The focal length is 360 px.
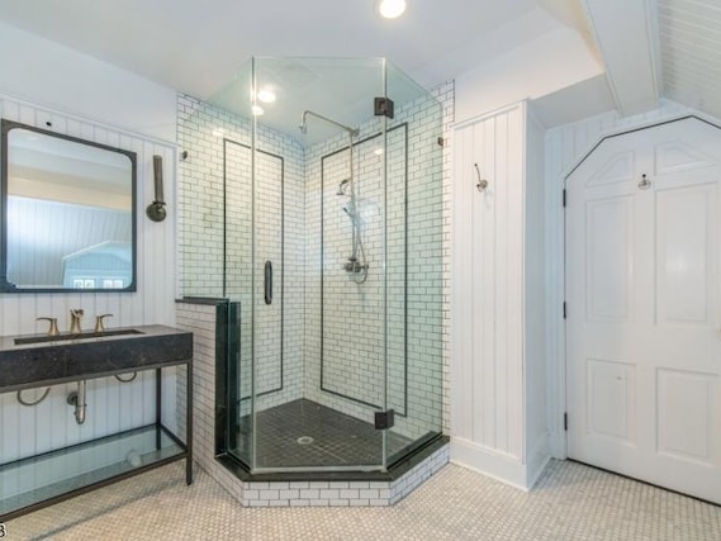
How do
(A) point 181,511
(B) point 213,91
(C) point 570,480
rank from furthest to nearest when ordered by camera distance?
(B) point 213,91 > (C) point 570,480 > (A) point 181,511

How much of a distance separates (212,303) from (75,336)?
30.4 inches

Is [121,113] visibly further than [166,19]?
Yes

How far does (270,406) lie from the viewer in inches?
110

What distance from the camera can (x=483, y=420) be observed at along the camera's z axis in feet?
7.66

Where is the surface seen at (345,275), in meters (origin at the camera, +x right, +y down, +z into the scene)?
(-0.13, 0.04, 2.96)

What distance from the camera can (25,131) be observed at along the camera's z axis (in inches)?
78.0

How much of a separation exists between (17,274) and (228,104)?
172 centimetres

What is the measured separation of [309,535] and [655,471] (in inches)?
79.6

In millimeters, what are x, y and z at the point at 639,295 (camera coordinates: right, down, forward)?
(1673, 153, 2241)

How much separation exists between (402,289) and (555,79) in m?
1.53

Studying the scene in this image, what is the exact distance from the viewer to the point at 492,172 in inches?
91.0

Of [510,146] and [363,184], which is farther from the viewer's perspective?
[363,184]

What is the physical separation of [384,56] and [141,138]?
5.81 feet

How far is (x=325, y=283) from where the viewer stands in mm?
3125

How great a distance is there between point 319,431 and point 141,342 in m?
1.36

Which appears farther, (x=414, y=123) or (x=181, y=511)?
(x=414, y=123)

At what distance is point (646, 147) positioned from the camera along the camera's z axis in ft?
7.29

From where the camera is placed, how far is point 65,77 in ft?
6.98

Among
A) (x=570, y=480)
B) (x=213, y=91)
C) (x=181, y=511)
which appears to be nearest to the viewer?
(x=181, y=511)

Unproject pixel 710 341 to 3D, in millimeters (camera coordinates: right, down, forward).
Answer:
(1882, 383, 2028)

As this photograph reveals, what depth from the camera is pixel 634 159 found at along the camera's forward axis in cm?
226

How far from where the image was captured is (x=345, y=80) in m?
2.37
